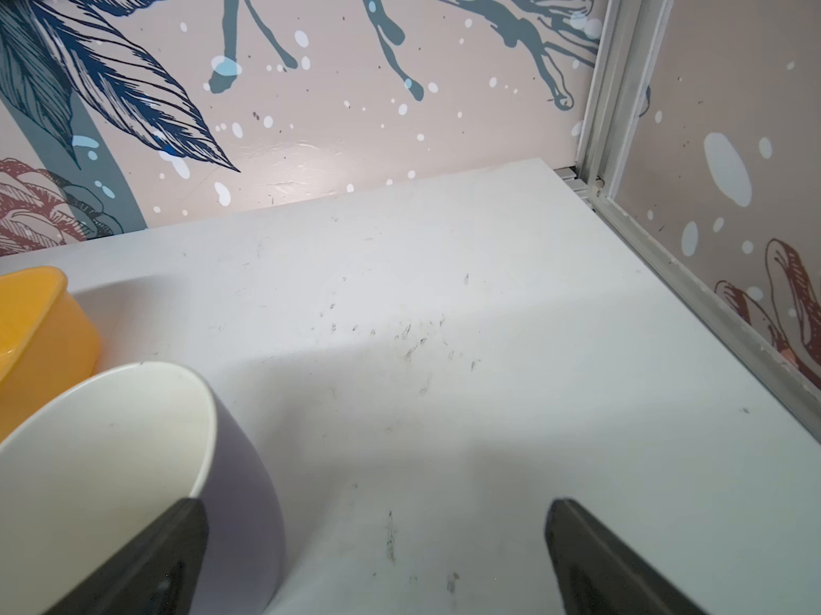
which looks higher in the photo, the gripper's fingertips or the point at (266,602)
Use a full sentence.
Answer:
In the photo, the gripper's fingertips appear higher than the point at (266,602).
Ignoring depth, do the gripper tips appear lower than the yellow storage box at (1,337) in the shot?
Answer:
Yes.
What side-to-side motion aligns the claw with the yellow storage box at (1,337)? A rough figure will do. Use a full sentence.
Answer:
To line the gripper up with the yellow storage box at (1,337), it needs to move 33 cm left.
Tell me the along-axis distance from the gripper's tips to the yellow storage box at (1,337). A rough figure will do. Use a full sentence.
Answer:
For the fingertips to be even with the yellow storage box at (1,337), the arm must advance 21 cm.
